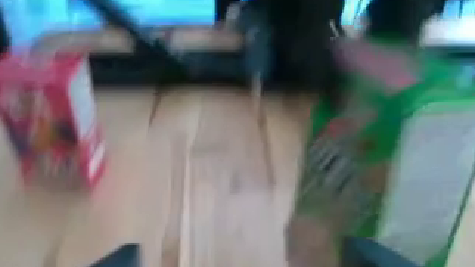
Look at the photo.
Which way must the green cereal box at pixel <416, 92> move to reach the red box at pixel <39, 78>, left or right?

left

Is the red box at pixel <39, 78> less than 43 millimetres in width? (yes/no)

No

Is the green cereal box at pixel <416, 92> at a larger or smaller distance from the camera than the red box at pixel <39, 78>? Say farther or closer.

closer

